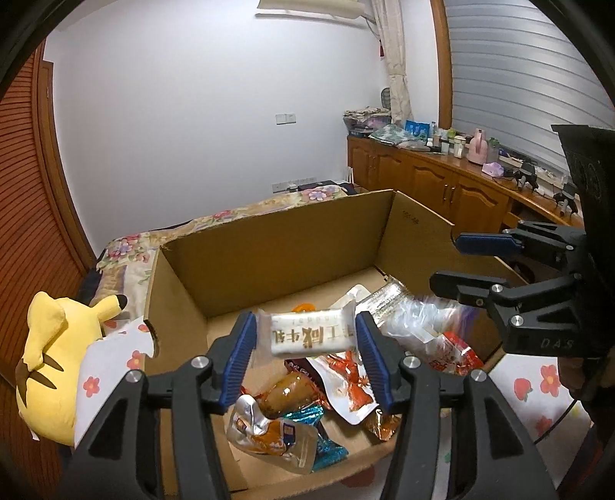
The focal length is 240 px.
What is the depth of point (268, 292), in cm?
30.4
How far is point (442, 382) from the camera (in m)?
0.066
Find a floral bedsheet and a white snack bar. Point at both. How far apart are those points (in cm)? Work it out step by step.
Floral bedsheet: at (127, 261), depth ≈ 83.6 cm
White snack bar: at (314, 332), depth ≈ 10.8 cm
Gap in the image plane ≈ 80.4 cm
Depth gap = 83.6 − 10.8 = 72.8 cm
Distance = √(gap in the image plane² + depth gap²) = √(80.4² + 72.8²) = 108.5 cm
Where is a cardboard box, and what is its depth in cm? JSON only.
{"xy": [276, 261], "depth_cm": 28.5}
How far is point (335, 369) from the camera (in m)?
0.215
